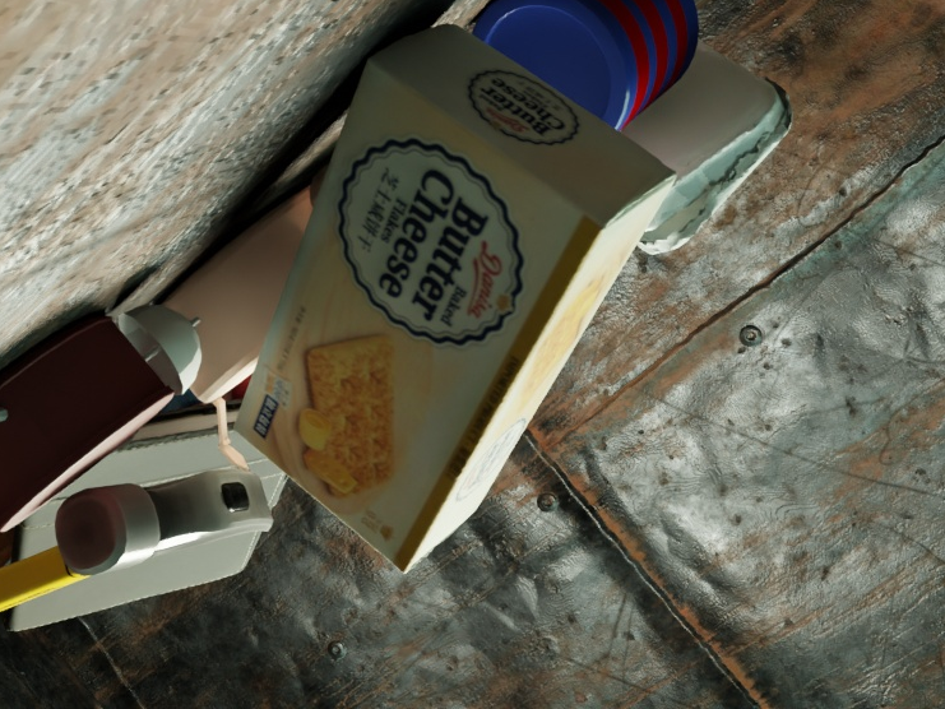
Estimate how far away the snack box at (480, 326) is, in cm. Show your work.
Endpoints: (546, 84), (300, 489)
Real size ≈ 18.8 cm
Apparent size = √((546 - 300)² + (489 - 84)²) = 474 px
Focal length ≈ 1170 px
Distance from the camera = focal length × real size / apparent size = 1170 × 18.8 / 474 = 46.4 cm
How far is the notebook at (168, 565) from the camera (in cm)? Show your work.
Endpoints: (18, 549), (286, 477)
Real size ≈ 16.6 cm
Apparent size = √((286 - 18)² + (549 - 477)²) = 278 px
Distance from the camera = focal length × real size / apparent size = 1170 × 16.6 / 278 = 69.9 cm
